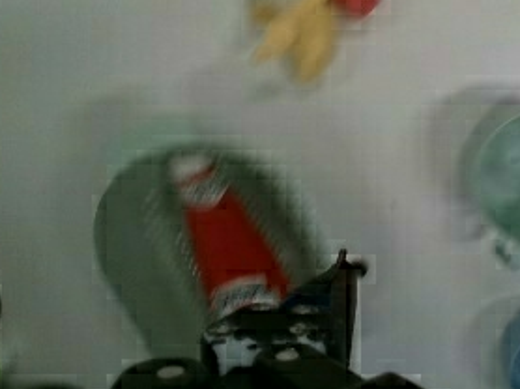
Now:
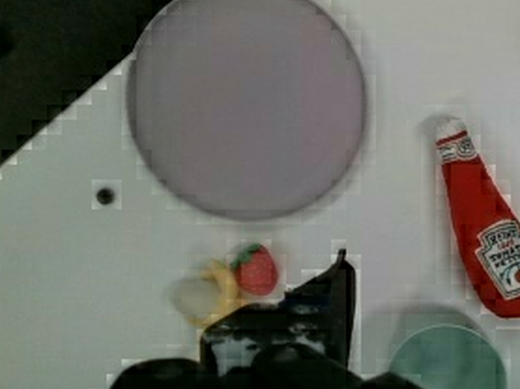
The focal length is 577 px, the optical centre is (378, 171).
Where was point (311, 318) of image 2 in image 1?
on the gripper
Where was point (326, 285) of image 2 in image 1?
on the gripper
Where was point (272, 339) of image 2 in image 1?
on the gripper
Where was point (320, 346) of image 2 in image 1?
on the gripper
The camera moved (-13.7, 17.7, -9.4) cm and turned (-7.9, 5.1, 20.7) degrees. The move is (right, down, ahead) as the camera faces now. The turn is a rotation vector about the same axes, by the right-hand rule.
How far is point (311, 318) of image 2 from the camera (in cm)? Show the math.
Match in image 1: it moves with the camera, so can't triangulate
Depth ≈ 12.0 cm
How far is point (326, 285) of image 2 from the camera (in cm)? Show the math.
Match in image 1: it moves with the camera, so can't triangulate
Depth ≈ 13.8 cm
